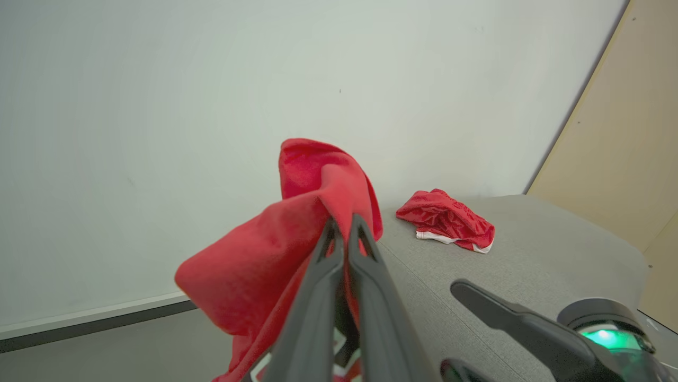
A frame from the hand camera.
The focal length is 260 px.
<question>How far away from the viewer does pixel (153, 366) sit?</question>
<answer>21.3 inches.</answer>
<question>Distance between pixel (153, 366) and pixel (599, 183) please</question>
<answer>74.0 inches.</answer>
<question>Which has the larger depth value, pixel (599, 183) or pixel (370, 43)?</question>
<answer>Pixel (599, 183).</answer>
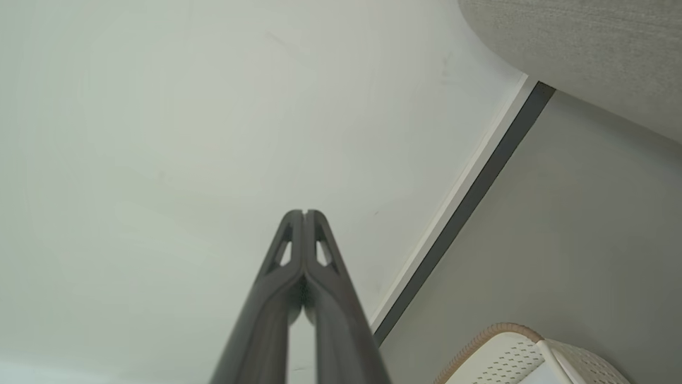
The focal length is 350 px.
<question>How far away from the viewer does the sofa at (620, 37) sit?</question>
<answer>8.4 inches.</answer>
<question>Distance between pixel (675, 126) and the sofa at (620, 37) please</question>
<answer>3.0 inches.</answer>
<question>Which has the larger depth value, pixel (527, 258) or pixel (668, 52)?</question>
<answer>Pixel (527, 258).</answer>
